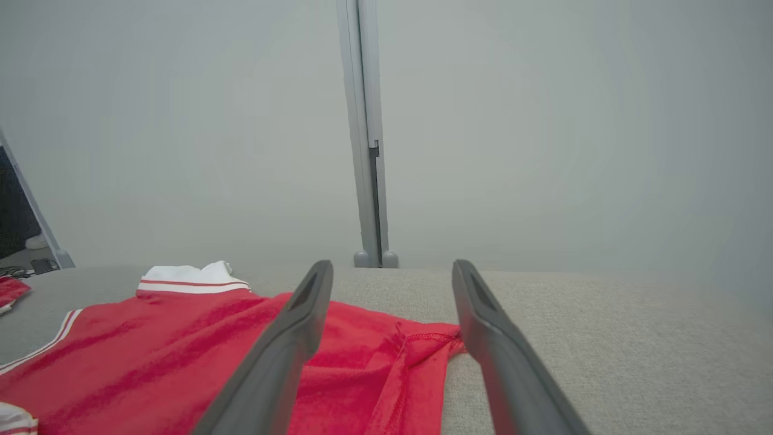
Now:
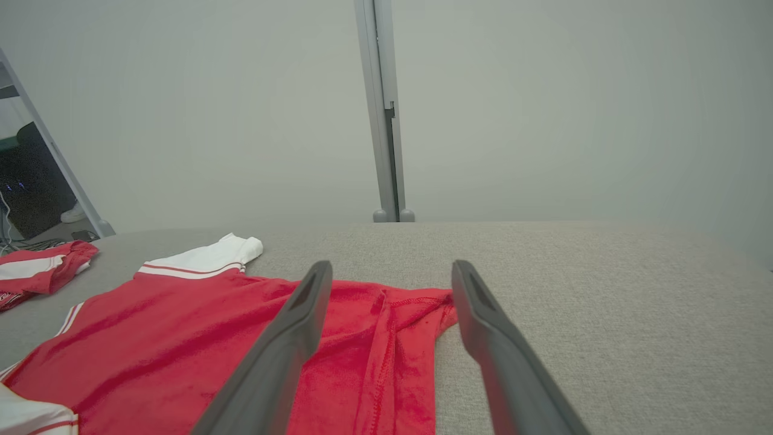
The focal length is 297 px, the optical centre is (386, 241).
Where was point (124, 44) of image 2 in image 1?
[100, 69]
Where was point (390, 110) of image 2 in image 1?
[374, 149]
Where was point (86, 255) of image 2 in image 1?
[10, 296]
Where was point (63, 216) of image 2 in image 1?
[28, 242]
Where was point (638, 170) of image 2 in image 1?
[628, 218]
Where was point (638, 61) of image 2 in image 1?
[624, 110]
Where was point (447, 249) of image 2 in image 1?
[430, 305]
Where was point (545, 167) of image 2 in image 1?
[533, 213]
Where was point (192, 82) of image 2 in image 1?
[169, 111]
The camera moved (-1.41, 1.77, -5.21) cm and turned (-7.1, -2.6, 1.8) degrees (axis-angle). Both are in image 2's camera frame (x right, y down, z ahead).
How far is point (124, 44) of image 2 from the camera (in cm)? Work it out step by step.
Same point in image 1: (100, 69)
Lens distortion: too large to triangulate
Depth by eye ≈ 68.3 cm
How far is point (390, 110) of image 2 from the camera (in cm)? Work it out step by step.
Same point in image 1: (374, 149)
Lens distortion: small
With the camera's turn undone = (374, 149) rotated by (7.1, 2.6, -1.8) degrees = (384, 107)
Shift in x = 384 - 390 = -6 px, too small to triangulate
Depth by eye ≈ 67.9 cm
